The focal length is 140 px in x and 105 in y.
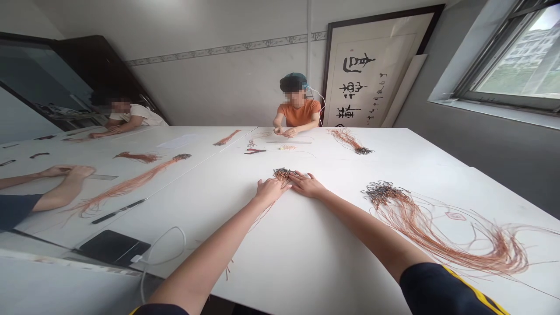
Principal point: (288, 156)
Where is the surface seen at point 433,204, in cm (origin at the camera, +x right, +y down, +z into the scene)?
(45.1, 19.6, 42.9)

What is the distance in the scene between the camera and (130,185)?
0.61 meters

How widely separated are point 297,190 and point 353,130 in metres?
0.85

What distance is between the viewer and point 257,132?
3.722 feet

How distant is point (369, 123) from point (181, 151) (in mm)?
2115

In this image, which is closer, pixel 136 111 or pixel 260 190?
pixel 260 190

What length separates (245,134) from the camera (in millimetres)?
1108

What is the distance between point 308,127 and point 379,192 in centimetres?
71.0

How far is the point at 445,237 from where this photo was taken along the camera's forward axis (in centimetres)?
34.1

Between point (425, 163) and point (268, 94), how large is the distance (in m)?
1.94

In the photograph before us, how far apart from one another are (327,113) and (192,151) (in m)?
1.72

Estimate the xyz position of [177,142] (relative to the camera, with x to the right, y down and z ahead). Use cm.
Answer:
(-85.2, -15.0, 106.0)

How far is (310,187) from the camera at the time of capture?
468mm

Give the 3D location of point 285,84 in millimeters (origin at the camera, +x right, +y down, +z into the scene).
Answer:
(-21, -647, 923)

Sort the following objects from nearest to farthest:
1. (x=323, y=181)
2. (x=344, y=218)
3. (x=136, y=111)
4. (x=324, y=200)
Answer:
1. (x=344, y=218)
2. (x=324, y=200)
3. (x=323, y=181)
4. (x=136, y=111)

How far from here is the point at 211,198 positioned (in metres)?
0.48

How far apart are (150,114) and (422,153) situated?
2.60 m

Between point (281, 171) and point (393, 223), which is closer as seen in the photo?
point (393, 223)

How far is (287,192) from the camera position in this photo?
1.586 ft

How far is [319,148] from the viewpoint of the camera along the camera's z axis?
0.82 metres

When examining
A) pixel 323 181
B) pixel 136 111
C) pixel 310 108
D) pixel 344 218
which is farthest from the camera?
pixel 136 111

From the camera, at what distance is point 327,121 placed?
6.567 feet

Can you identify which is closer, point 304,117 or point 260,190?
point 260,190
